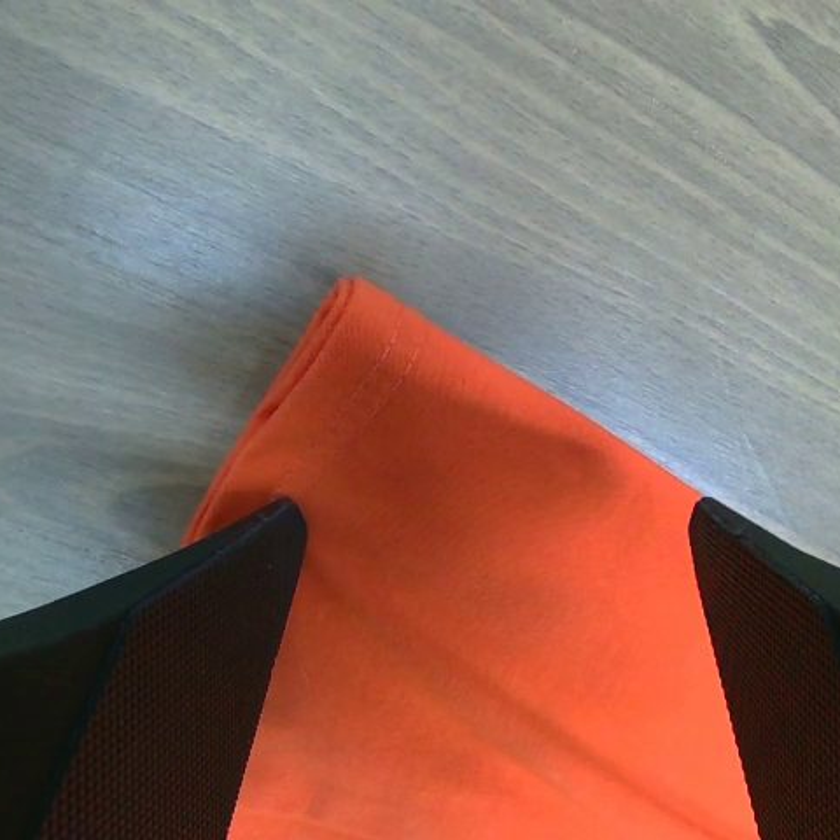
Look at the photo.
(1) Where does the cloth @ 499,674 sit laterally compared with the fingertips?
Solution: Maybe 0.1 cm right.
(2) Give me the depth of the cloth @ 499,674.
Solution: 17.3 cm from the camera.
